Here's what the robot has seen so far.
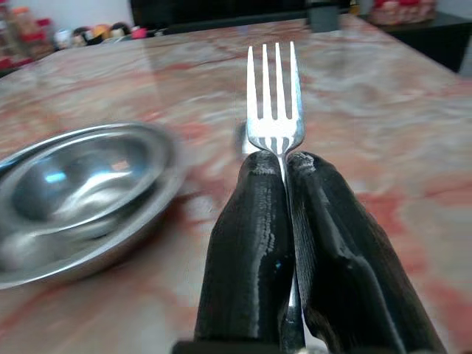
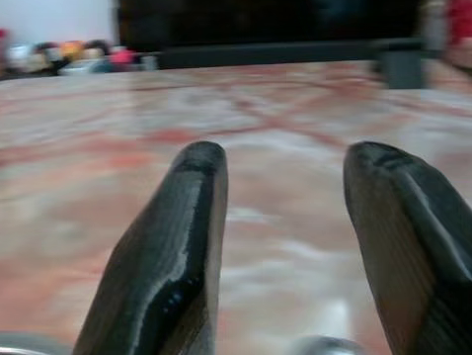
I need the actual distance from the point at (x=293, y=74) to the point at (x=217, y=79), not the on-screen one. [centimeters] 15.1 centimeters
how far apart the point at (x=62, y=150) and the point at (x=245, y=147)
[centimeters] 21.2 centimeters
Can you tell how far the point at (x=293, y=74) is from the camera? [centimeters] 78.9 centimeters
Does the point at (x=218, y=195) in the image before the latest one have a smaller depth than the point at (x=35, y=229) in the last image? Yes
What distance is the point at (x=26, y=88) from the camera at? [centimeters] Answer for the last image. 86.5 centimeters
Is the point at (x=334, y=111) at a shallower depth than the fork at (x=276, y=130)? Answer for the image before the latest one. No
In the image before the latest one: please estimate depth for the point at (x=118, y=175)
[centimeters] 25.7 centimeters
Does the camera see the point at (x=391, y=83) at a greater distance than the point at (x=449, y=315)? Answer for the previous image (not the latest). Yes
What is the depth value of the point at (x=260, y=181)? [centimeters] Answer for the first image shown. 7.7 centimeters
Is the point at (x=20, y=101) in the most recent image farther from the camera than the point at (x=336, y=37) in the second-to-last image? Yes
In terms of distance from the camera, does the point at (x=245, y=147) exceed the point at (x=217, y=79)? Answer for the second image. No
